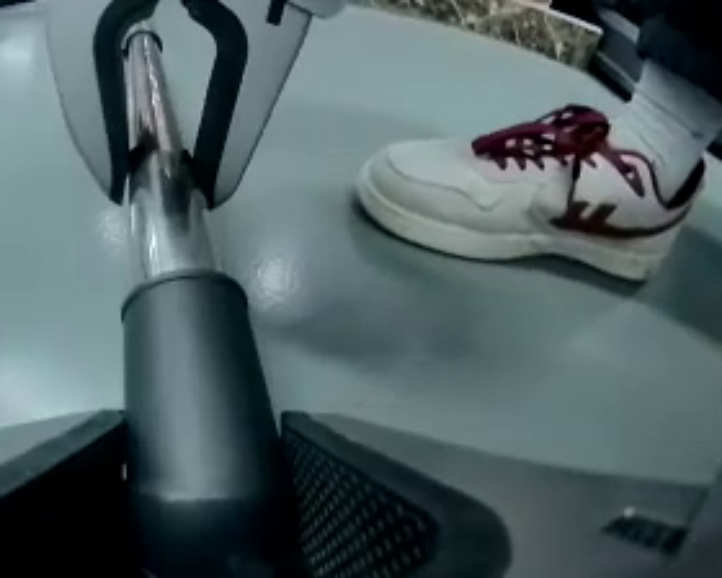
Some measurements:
Please determine whether the spot at (310, 277) is closer to the camera than the nozzle @ (197, 378). nope
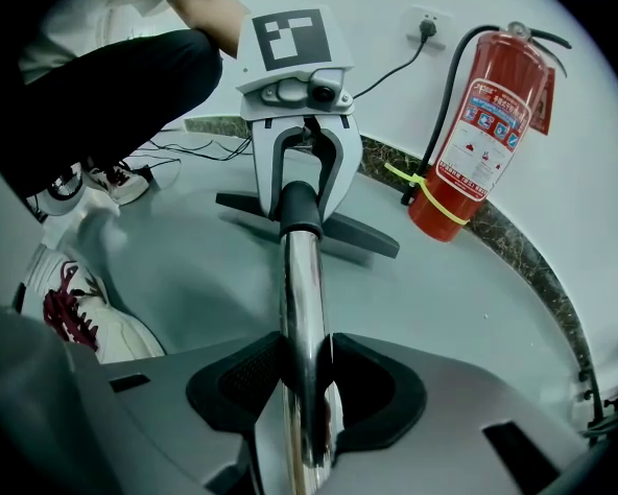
Please determine whether the spot at (256, 353) is closer to the camera than the tube @ (307, 321). yep
